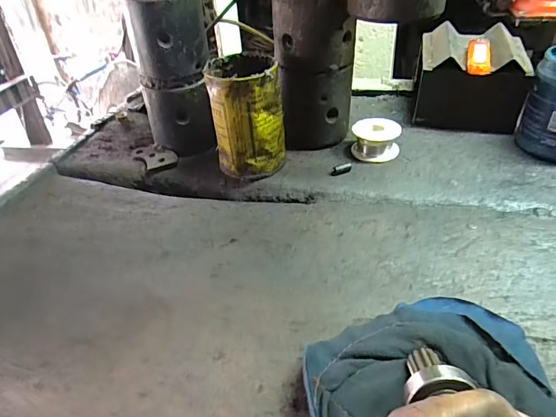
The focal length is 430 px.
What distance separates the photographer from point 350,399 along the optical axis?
0.824 ft

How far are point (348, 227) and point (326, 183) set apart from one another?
71 millimetres

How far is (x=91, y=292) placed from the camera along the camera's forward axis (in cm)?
36.4

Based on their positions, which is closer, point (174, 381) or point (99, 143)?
point (174, 381)

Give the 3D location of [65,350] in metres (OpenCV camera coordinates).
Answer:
(-0.158, 0.105, 0.317)

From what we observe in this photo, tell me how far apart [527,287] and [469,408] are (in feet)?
0.604

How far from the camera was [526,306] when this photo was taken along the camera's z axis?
0.311 metres

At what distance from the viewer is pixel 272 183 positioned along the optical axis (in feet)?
1.513

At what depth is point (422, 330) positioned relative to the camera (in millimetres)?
289

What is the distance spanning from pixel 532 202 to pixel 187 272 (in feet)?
1.078

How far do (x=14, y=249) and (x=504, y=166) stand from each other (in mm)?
501

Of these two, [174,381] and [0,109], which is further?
[0,109]

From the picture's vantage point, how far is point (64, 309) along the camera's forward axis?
0.350m

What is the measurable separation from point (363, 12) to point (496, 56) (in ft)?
0.657

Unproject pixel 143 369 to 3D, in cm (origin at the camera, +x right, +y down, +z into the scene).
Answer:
(-9.4, 11.2, 29.7)

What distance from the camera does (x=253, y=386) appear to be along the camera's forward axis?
0.280m

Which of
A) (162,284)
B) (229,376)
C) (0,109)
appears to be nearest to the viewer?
(229,376)

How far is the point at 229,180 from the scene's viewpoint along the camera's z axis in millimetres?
472

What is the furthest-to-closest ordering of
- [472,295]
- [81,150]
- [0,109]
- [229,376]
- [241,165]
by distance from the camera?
[0,109]
[81,150]
[241,165]
[472,295]
[229,376]

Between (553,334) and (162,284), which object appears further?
(162,284)

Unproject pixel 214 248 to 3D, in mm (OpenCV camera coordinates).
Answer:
(-59, 37, 393)

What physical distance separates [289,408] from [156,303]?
0.140 meters

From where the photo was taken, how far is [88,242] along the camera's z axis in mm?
410
